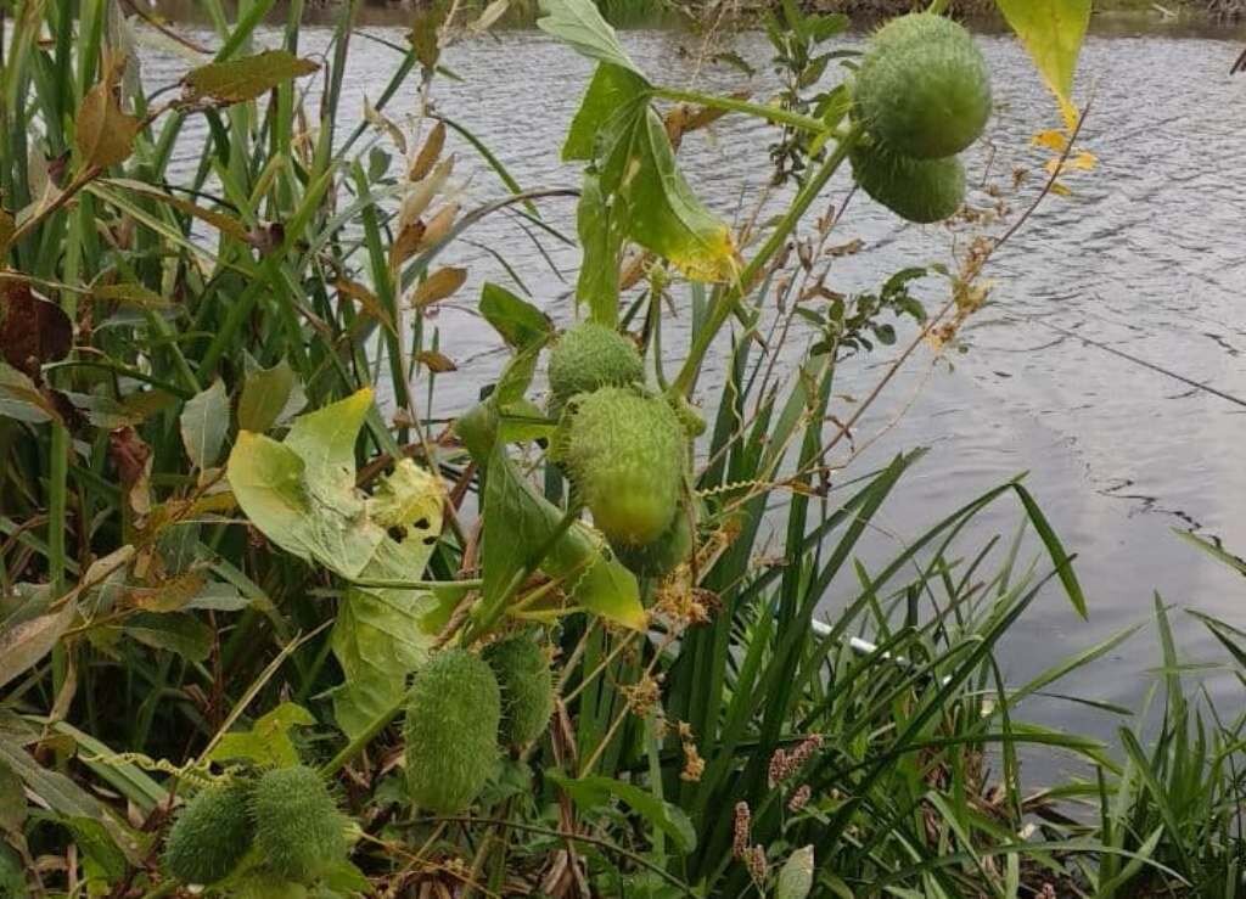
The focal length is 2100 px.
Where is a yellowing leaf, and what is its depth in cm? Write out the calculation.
Pixel: (246, 76)
Opposite edges: (187, 89), (314, 62)
Apparent size = √((314 - 187)² + (89 - 62)²) = 130 px
Real size ≈ 4.8 cm
Distance = focal length · real size / apparent size = 2100 · 4.8 / 130 = 77.5 cm
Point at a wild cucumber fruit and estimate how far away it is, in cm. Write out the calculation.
Pixel: (452, 731)
Opposite edges: (442, 813), (461, 650)
Apparent size = √((461 - 442)² + (813 - 650)²) = 164 px
Real size ≈ 4.8 cm
Distance = focal length · real size / apparent size = 2100 · 4.8 / 164 = 61.5 cm
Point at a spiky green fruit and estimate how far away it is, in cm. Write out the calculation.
Pixel: (626, 461)
Opposite edges: (607, 387), (645, 543)
Apparent size = √((645 - 607)² + (543 - 387)²) = 161 px
Real size ≈ 4.1 cm
Distance = focal length · real size / apparent size = 2100 · 4.1 / 161 = 53.5 cm
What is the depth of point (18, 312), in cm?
82.2
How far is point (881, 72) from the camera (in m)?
0.546
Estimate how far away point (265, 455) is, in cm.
67.1
